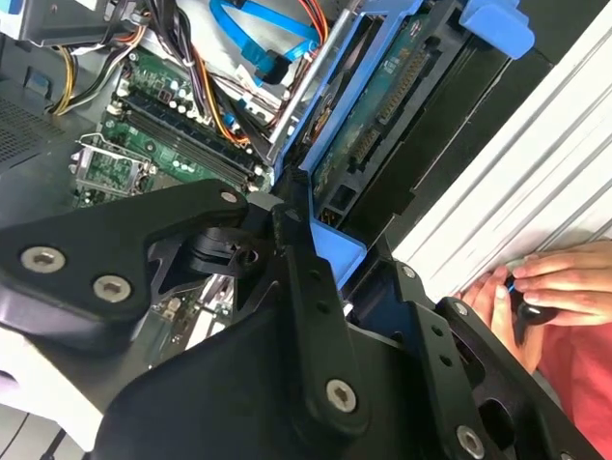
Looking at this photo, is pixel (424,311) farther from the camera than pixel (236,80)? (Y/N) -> N
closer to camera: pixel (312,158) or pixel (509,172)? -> pixel (312,158)
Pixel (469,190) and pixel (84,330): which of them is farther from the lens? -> pixel (469,190)
